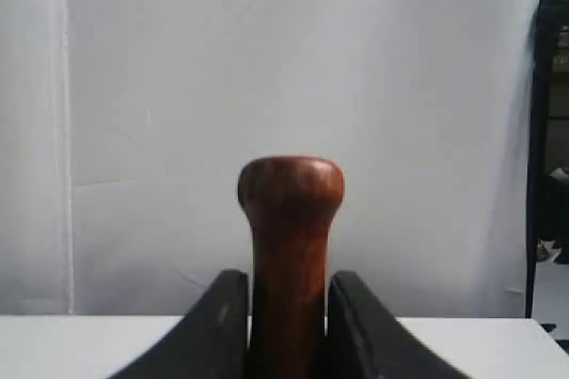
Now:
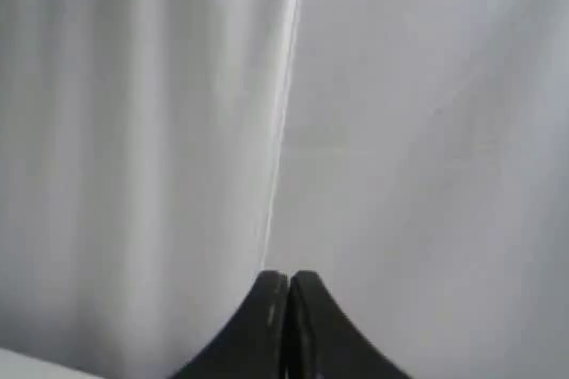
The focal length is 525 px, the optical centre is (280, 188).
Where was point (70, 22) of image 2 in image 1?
out of view
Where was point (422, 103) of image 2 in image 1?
out of view
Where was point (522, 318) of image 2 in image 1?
[353, 144]
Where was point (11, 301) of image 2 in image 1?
out of view
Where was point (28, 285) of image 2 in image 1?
out of view
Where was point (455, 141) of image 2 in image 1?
out of view
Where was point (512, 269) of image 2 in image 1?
[340, 93]
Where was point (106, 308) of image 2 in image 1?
out of view
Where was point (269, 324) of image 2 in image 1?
on the gripper
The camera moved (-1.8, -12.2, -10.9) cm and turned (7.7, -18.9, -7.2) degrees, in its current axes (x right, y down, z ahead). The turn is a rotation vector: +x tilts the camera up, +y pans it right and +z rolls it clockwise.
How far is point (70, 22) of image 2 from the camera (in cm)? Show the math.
In image 1: out of view, so can't triangulate
Depth ≈ 84.5 cm
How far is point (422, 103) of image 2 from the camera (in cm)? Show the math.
In image 1: out of view, so can't triangulate
Depth ≈ 75.6 cm
